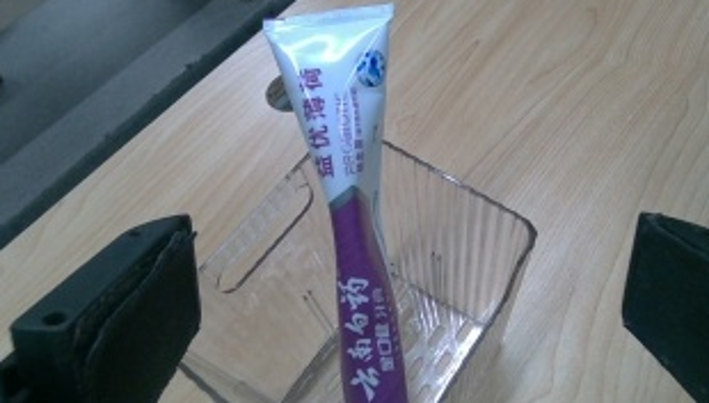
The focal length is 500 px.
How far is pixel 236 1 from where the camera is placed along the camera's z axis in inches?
63.30

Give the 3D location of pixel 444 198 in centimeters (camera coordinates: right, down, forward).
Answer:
(3.6, -0.1, 19.6)

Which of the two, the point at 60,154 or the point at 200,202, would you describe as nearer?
the point at 200,202

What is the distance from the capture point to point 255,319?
0.695 ft

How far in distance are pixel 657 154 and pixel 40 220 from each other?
42.2 cm

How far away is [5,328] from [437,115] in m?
0.32

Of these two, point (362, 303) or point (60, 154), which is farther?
point (60, 154)

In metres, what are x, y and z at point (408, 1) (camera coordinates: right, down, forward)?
(0.047, -0.176, 0.438)

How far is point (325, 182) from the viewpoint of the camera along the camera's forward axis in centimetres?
17.3

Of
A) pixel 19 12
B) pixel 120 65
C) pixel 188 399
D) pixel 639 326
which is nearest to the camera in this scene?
pixel 639 326

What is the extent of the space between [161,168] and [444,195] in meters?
0.25

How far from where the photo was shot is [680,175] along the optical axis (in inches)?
11.46

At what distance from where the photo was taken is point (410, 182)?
0.20m

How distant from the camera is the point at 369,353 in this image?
0.621 feet

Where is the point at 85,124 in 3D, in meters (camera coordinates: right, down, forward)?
(-0.745, -0.212, 1.376)

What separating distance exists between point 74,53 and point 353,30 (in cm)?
173.1

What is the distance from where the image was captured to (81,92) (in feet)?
4.82

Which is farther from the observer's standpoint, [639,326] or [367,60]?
[367,60]

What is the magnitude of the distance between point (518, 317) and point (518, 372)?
0.03 m

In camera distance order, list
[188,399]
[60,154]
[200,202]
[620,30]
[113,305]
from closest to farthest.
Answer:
1. [113,305]
2. [188,399]
3. [200,202]
4. [620,30]
5. [60,154]

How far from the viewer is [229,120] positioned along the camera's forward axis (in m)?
0.39

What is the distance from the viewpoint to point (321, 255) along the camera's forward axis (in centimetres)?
22.5
